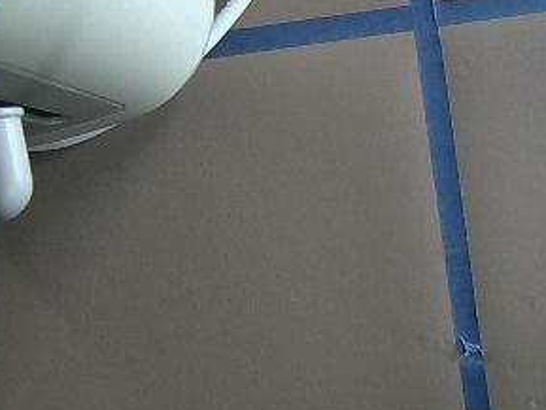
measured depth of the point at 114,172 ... 14.3 inches
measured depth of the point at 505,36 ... 13.4 inches
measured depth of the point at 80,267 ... 14.5 inches
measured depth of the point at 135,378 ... 14.4 inches
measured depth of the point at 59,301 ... 14.5 inches
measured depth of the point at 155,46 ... 11.0 inches
